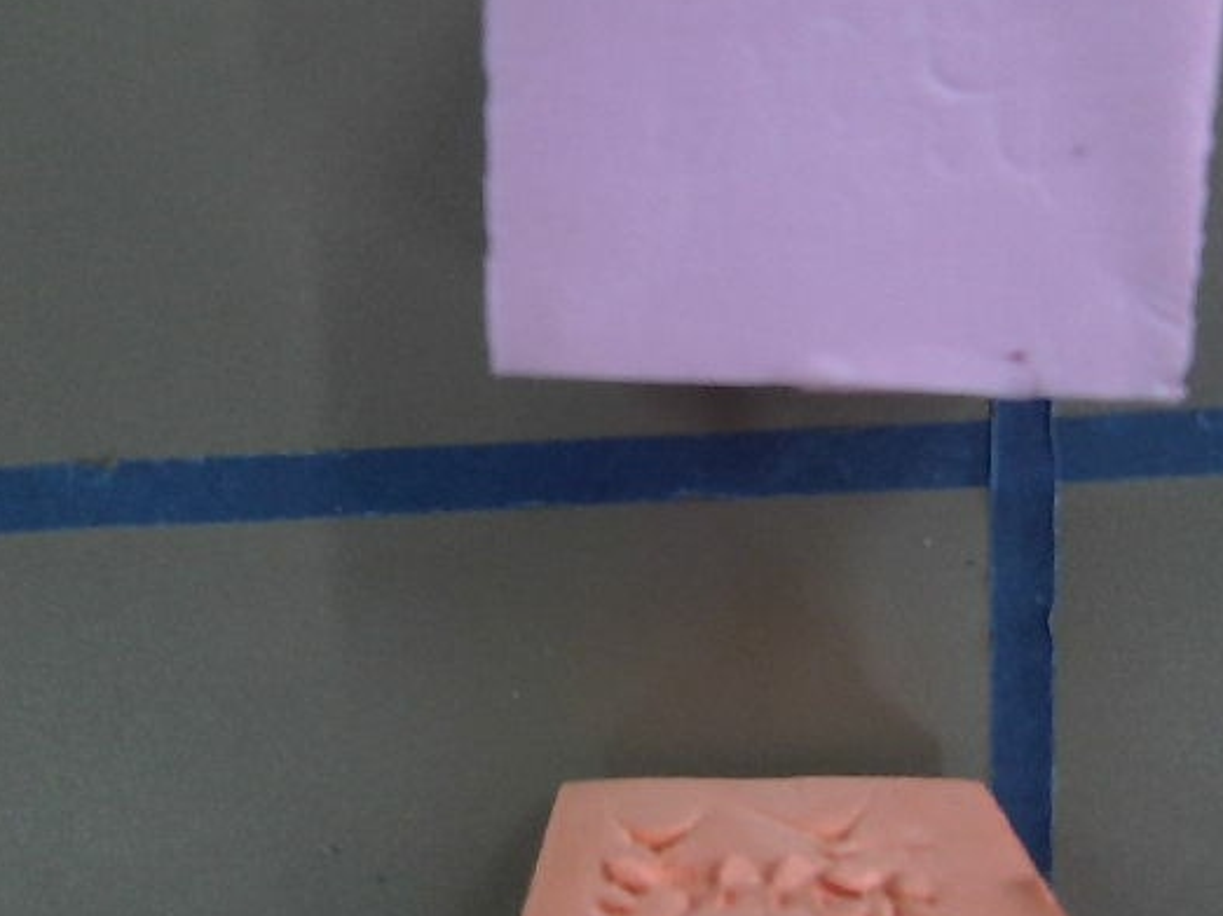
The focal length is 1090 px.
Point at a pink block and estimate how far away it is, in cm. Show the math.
Position in the image: (851, 144)
Opposite edges: (488, 155), (1207, 155)
Apparent size = 1207 - 488 = 719 px
Real size: about 6.1 cm
Depth = focal length * real size / apparent size = 1090 * 6.1 / 719 = 9.2 cm
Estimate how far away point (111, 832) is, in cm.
16.5
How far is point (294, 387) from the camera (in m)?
0.154
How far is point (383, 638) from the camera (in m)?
0.160
